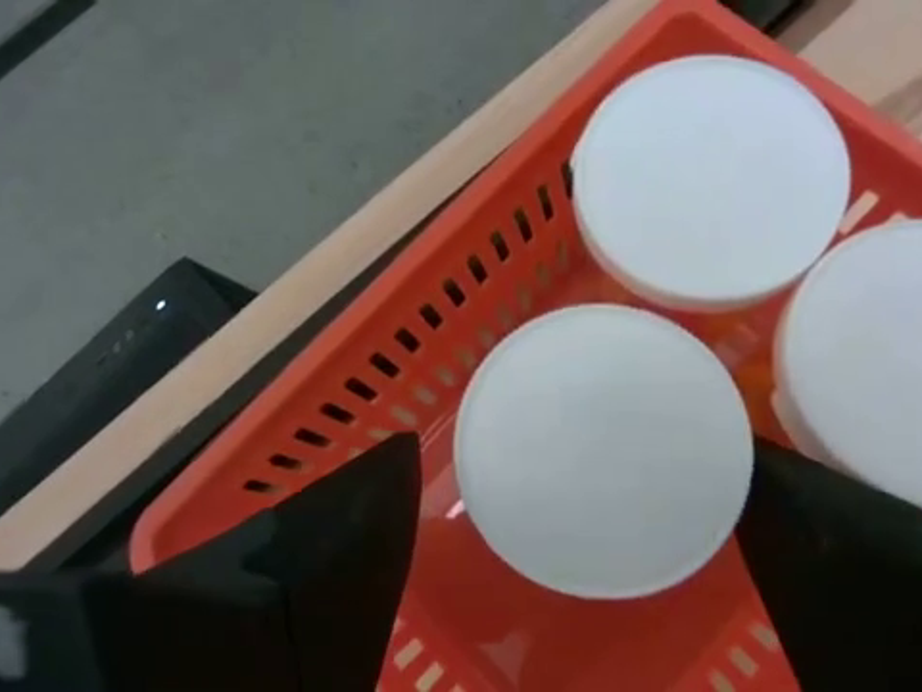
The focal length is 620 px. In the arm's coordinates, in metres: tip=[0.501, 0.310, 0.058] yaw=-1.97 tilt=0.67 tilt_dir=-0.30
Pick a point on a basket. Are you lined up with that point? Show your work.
Basket: pixel (498, 635)
Spot straight below the gripper: (578, 460)
Gap right in the picture ≈ -0.019 m
Gap up in the picture ≈ -0.034 m
Picture right, in the arm's axes = (cos(yaw), sin(yaw)) = (cos(-1.97), sin(-1.97)) = (-0.389, -0.921)
Picture up, in the arm's axes = (-sin(yaw), cos(yaw)) = (0.921, -0.389)
Move = gap right × picture right + gap up × picture up = -0.019 × (-0.389, -0.921) + (-0.034) × (0.921, -0.389) = (-0.024, 0.031) m
Goal = tip + move = (0.501, 0.310) + (-0.024, 0.031) = (0.477, 0.341) m
Length of the move = √((-0.024)² + 0.031²) = 0.039 m
Lined up (within 0.02 m)? 0.039 ≥ 0.02, so no
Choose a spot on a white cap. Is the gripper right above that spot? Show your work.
White cap: pixel (604, 439)
Spot straight below the gripper: (578, 460)
Gap right in the picture ≈ 0.003 m
Gap up in the picture ≈ 0.000 m
Picture right, in the arm's axes = (cos(yaw), sin(yaw)) = (cos(-1.97), sin(-1.97)) = (-0.389, -0.921)
Picture up, in the arm's axes = (-sin(yaw), cos(yaw)) = (0.921, -0.389)
Move = gap right × picture right + gap up × picture up = 0.003 × (-0.389, -0.921) + 0.000 × (0.921, -0.389) = (-0.001, -0.003) m
Goal = tip + move = (0.501, 0.310) + (-0.001, -0.003) = (0.500, 0.307) m
Length of the move = √((-0.001)² + (-0.003)²) = 0.003 m
Lined up (within 0.02 m)? 0.003 < 0.02, so yes
